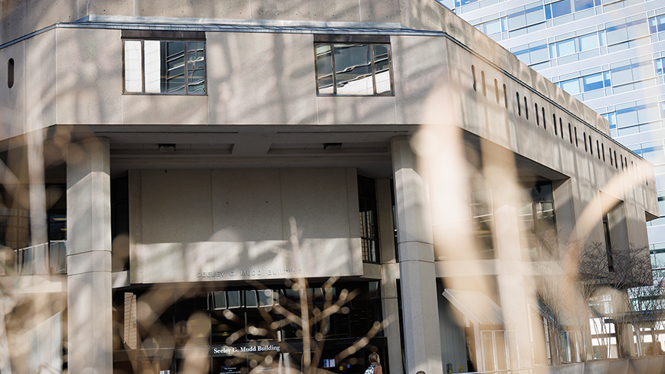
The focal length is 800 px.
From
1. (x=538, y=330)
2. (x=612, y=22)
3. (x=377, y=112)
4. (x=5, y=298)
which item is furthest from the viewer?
(x=612, y=22)

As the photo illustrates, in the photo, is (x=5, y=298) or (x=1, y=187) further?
(x=1, y=187)

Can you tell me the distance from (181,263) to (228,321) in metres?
3.03

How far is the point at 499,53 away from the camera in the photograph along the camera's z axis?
31.2m

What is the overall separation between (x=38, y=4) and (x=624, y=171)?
106 ft

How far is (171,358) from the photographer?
91.3 feet

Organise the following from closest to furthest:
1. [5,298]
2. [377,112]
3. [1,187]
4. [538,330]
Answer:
[5,298] → [377,112] → [1,187] → [538,330]

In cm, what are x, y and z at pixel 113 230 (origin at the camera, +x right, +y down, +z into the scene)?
(-759, 151, 2785)

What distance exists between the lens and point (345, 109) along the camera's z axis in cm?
2373

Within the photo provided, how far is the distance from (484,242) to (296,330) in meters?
8.37

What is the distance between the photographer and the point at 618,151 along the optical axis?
43.3 meters

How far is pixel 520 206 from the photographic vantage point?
3393 centimetres

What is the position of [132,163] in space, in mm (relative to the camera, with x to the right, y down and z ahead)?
(-6597, -785, 26459)

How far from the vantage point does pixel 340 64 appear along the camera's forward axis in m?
24.0

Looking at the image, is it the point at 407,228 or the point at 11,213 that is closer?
the point at 407,228

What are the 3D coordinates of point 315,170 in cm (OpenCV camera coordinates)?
(-62, -61, 2905)

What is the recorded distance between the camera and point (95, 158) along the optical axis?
2315cm

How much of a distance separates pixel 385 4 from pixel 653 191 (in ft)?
104

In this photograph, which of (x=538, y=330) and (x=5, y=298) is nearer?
(x=5, y=298)

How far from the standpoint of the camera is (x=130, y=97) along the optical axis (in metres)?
22.3

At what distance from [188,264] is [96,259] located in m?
4.75

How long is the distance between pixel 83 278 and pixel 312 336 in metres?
8.60

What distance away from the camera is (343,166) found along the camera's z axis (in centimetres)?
2907
